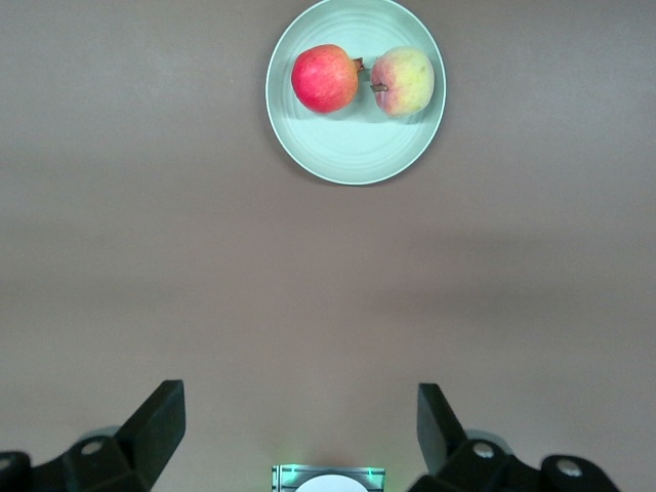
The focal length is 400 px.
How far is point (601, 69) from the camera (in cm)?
50.5
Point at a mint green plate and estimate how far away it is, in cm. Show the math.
Location: (352, 146)
Opposite edges: (265, 92), (445, 92)
Size in pixels = 445 − 265 = 180 px
Physical size ≈ 22.5 cm
Depth = focal length × physical size ÷ size in pixels = 400 × 22.5 ÷ 180 = 50.0 cm
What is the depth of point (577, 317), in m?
0.598
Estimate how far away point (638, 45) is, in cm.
49.8
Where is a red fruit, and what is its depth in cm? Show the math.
Location: (324, 74)
Opposite edges: (314, 111), (336, 46)
Size in pixels = √((336 − 314)² + (111 − 46)²) = 69 px
Physical size ≈ 7.5 cm
Depth = focal length × physical size ÷ size in pixels = 400 × 7.5 ÷ 69 = 43.5 cm
